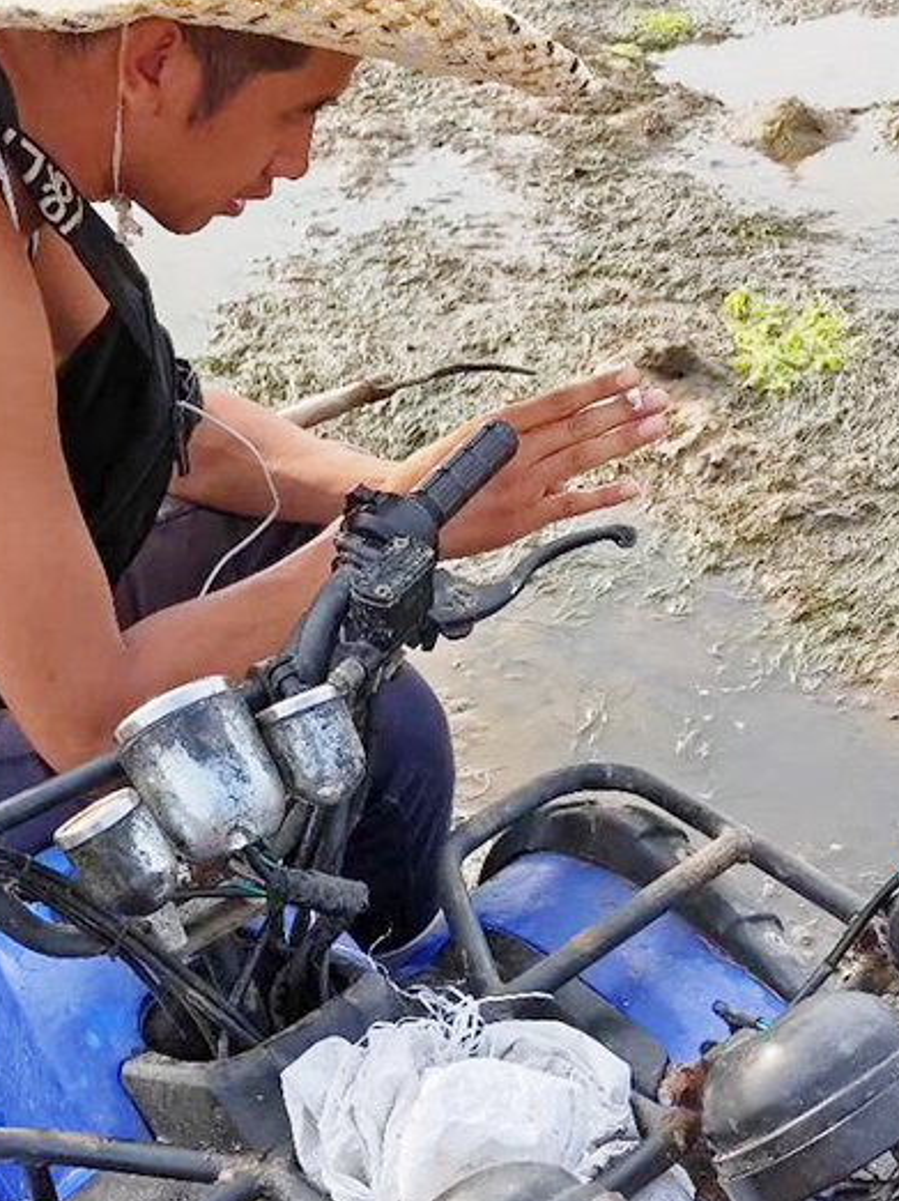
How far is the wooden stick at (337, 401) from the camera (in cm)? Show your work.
Edges: (289, 421), (393, 380)
Actual size ≈ 17.2 cm
Apparent size = √((393 − 289)² + (421 − 380)²) = 112 px
Focal length ≈ 1920 px
Distance = focal length × actual size ÷ apparent size = 1920 × 17.2 ÷ 112 = 294.9 cm
